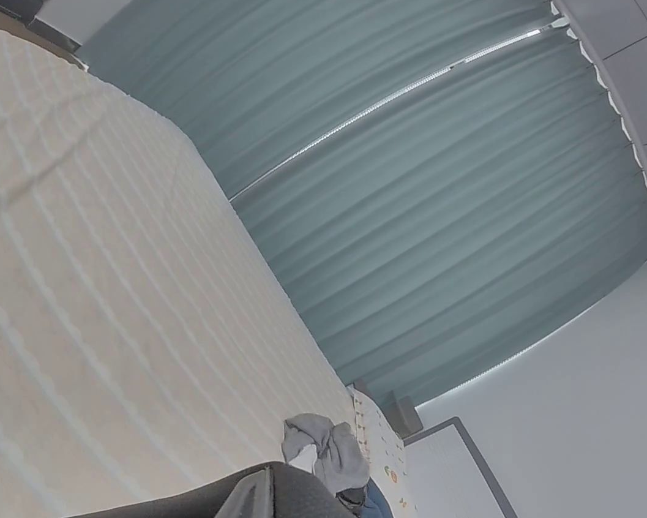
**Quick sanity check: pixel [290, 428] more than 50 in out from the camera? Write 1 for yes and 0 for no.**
0

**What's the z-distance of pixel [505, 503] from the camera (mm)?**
924 mm

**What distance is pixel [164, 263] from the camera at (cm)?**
60 cm

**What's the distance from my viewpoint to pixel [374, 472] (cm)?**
96 cm

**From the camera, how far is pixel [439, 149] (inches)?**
69 in

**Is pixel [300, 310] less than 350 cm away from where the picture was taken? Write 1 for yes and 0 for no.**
1

